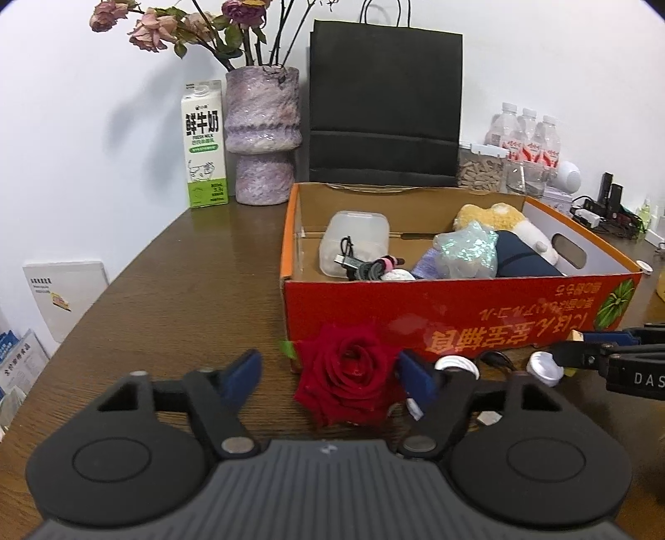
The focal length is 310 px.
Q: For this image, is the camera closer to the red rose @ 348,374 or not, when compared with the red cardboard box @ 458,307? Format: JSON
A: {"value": true}
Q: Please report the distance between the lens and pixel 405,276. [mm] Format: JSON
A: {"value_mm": 253}
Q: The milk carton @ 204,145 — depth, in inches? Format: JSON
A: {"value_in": 18.8}
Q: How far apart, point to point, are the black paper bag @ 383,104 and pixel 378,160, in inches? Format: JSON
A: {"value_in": 3.9}
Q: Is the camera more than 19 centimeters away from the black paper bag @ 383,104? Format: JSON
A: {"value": true}
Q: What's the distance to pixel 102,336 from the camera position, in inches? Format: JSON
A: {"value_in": 8.6}
